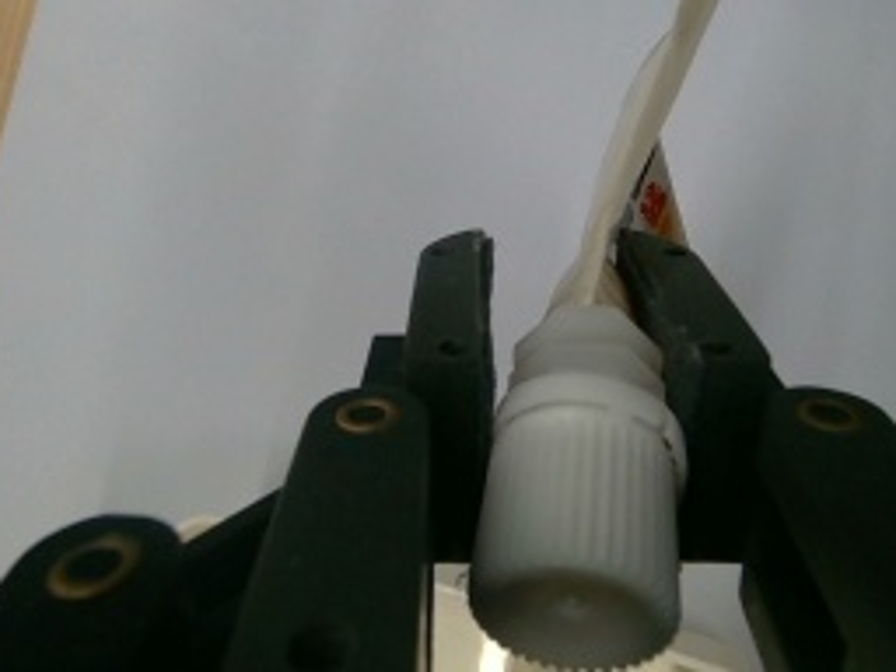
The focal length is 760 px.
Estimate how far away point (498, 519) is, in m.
0.07
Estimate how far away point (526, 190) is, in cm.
31.7
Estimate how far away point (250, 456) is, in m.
0.34
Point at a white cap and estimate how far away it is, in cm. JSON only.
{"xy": [572, 593], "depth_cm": 6.9}
